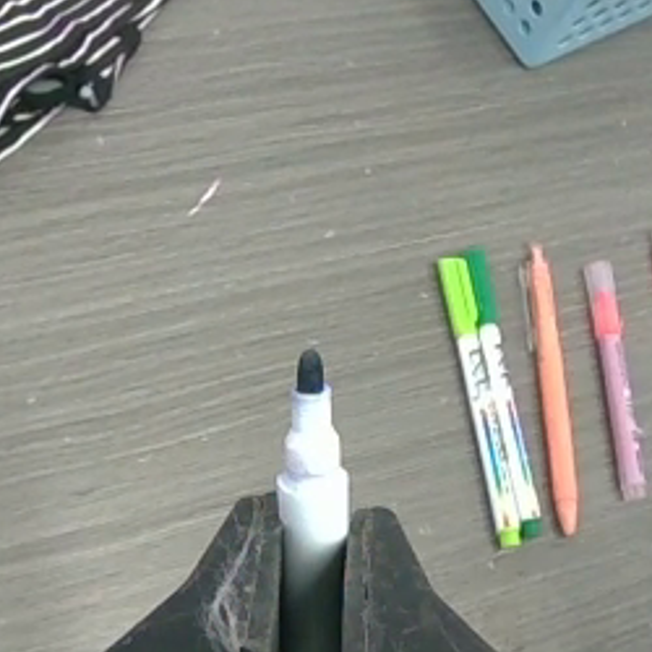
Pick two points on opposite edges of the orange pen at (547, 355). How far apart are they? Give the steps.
Actual size ≈ 14.2 cm
Edges: (532, 246), (572, 532)
Size in pixels = √((572 - 532)² + (532 - 246)²) = 289 px
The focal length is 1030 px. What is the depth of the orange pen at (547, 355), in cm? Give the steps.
Depth = focal length × actual size / size in pixels = 1030 × 14.2 / 289 = 50.6 cm
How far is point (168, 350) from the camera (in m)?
0.453
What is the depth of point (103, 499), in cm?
42.6
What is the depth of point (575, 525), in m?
0.465
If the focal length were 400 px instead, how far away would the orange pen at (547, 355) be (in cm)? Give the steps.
Depth = focal length × actual size / size in pixels = 400 × 14.2 / 289 = 19.7 cm
